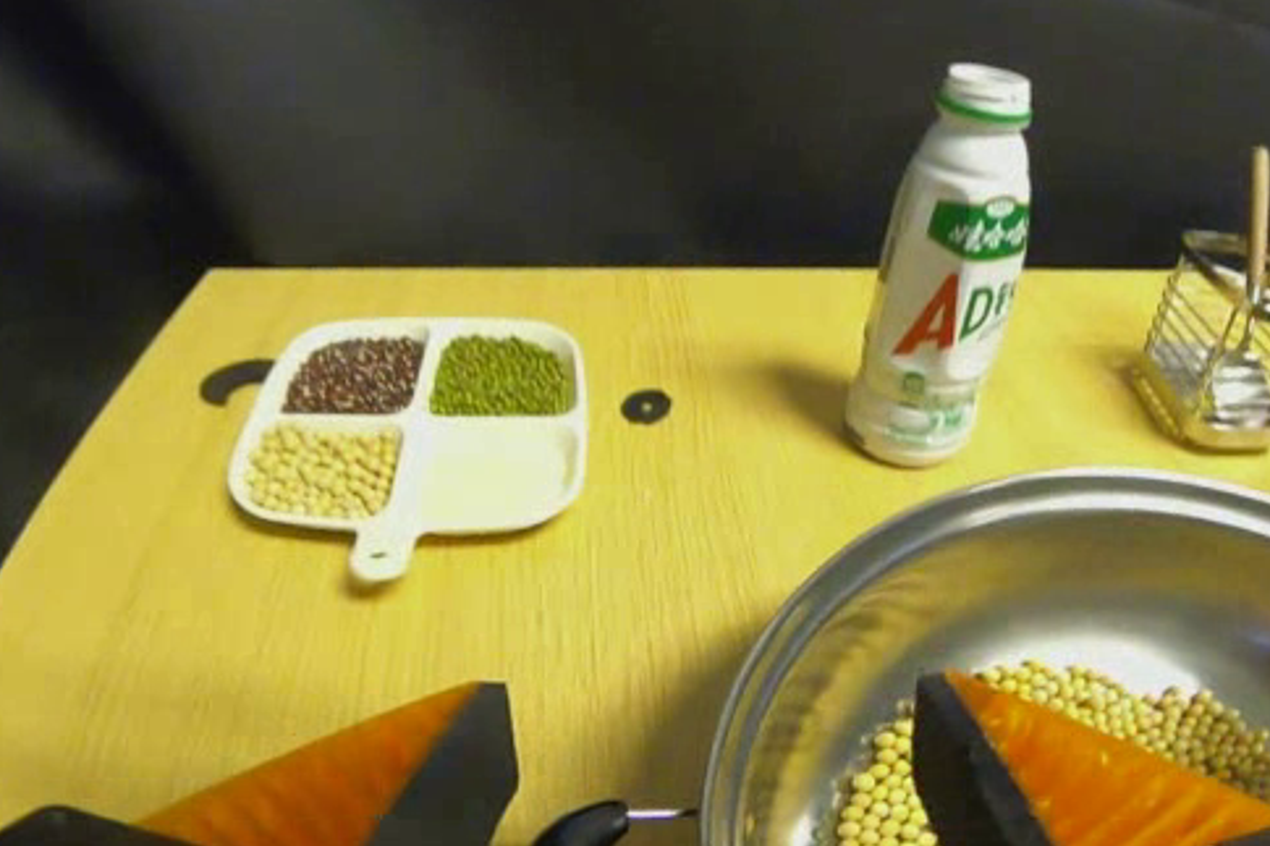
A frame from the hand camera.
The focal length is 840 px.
**What does the bottle measure across in cm?**
I'd estimate 6 centimetres.

**Looking at this photo, is the bottle or the pot farther from where the picture was taken?**
Probably the bottle.

